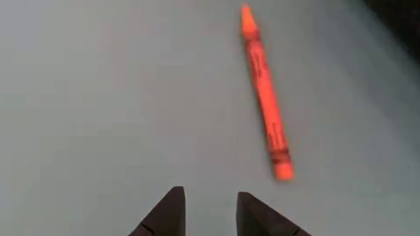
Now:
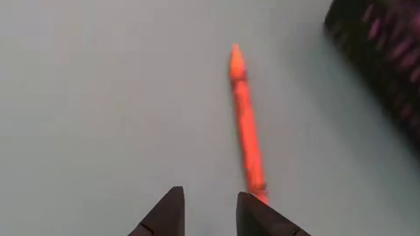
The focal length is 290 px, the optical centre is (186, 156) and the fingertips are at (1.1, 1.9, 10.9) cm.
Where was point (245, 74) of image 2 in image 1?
[258, 33]
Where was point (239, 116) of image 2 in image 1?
[255, 77]
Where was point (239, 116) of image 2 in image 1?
[255, 77]
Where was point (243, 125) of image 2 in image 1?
[260, 85]
